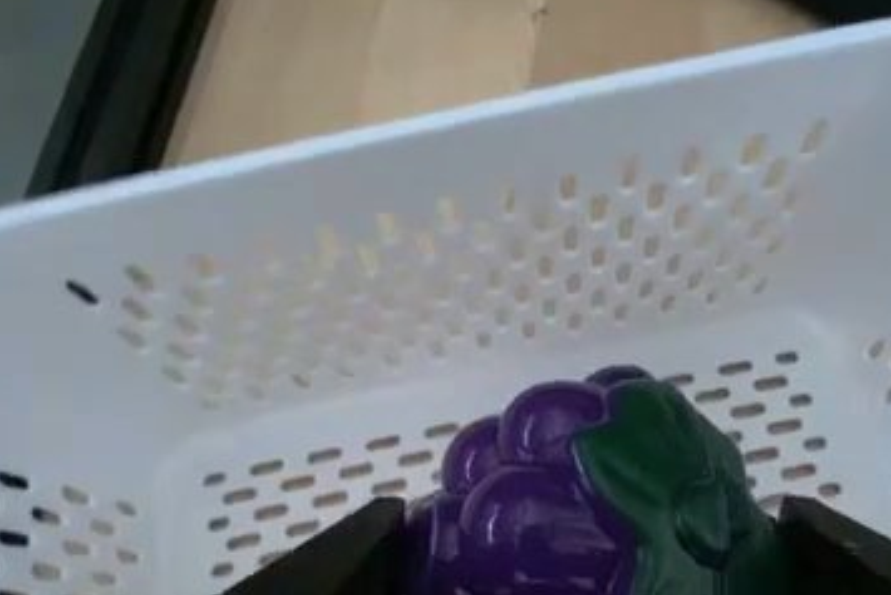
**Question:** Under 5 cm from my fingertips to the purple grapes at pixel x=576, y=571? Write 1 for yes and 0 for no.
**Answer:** 1

